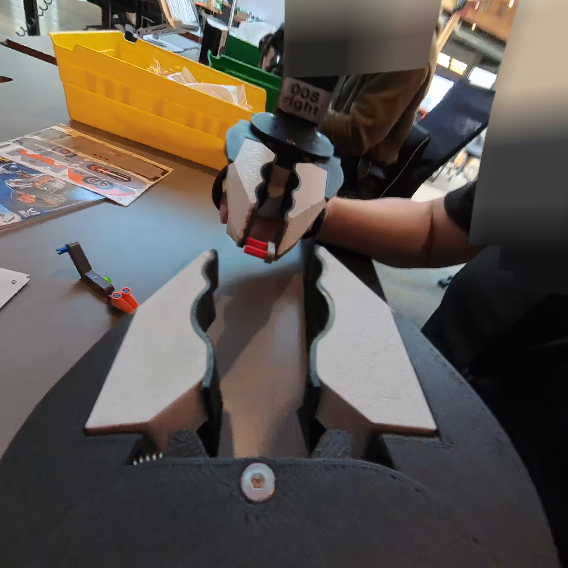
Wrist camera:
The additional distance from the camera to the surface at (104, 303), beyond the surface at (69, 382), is 15.8cm.
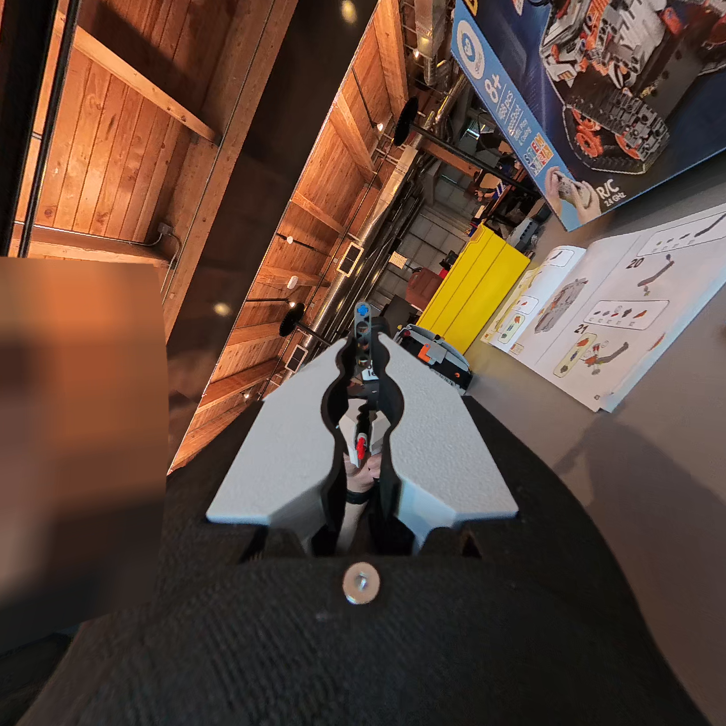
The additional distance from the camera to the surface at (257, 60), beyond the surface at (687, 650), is 268.3cm.
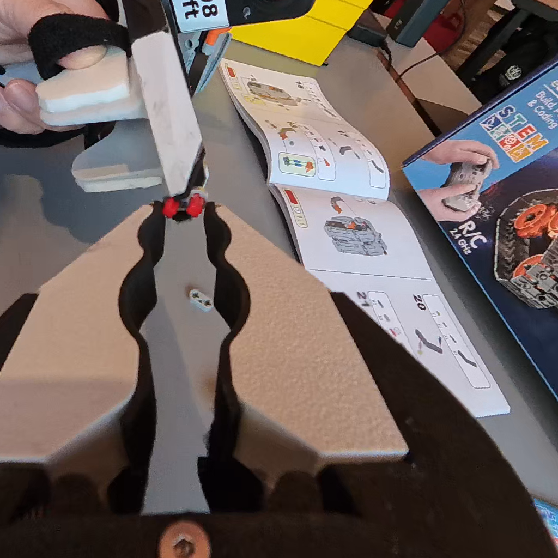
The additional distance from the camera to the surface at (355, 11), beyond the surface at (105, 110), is 32.4cm.
